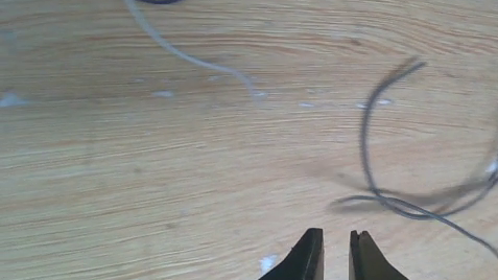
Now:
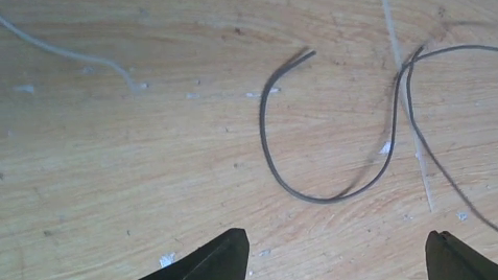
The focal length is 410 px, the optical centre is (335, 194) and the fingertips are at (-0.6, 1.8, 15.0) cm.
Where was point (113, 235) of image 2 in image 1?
[224, 233]
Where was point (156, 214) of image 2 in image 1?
[263, 217]
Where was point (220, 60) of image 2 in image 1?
[336, 70]
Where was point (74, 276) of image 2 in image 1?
[188, 267]
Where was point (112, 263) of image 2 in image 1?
[221, 259]
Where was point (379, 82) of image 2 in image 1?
[494, 97]
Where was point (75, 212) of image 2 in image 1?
[194, 209]
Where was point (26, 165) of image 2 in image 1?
[159, 163]
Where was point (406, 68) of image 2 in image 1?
out of view
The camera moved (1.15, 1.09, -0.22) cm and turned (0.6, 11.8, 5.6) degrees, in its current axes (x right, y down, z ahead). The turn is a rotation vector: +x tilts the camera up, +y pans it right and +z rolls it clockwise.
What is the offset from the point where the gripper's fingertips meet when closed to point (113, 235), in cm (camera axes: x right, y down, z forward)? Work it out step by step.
Same point in image 1: (224, 233)
Lens distortion: small
Without the rotation = (224, 233) rotated by (-0.6, -11.8, -5.6) degrees = (132, 257)
Parallax in y = 257 - 235 = 22 px
Pixels from centre = 257 - 194 = 63 px
Depth = (focal length * move down - pixels from centre * move ahead) / parallax = (410 * 1.09 - 63 * (-0.22)) / 22 = (446.9 - (-13.86)) / 22 = 460.76 / 22 = 20.9 cm
Right of the camera = (x - centre x) * depth / focal length = (113 - 335) * 20.9 / 410 = -11.3 cm
Down from the camera = (y - centre y) * depth / focal length = (235 - 194) * 20.9 / 410 = 2.1 cm
Offset = (right, down, depth) - fingertips = (-11.3, 2.1, 20.9) - (-0.6, 1.8, 15.0) = (-10.7, 0.3, 5.9) cm
If I closed now, would that point be between the fingertips? no
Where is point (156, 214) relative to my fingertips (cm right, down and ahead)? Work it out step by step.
Same point in image 1: (263, 217)
Lens distortion: small
Without the rotation = (263, 217) rotated by (-0.6, -11.8, -5.6) degrees = (174, 234)
Parallax in y = 234 - 214 = 20 px
Pixels from centre = 234 - 194 = 40 px
Depth = (focal length * move down - pixels from centre * move ahead) / parallax = (410 * 1.09 - 40 * (-0.22)) / 20 = (446.9 - (-8.8)) / 20 = 455.7 / 20 = 22.8 cm
Right of the camera = (x - centre x) * depth / focal length = (156 - 335) * 22.8 / 410 = -10.0 cm
Down from the camera = (y - centre y) * depth / focal length = (214 - 194) * 22.8 / 410 = 1.1 cm
Offset = (right, down, depth) - fingertips = (-10.0, 1.1, 22.8) - (-0.6, 1.8, 15.0) = (-9.4, -0.7, 7.8) cm
If I closed now, would that point be between the fingertips? no
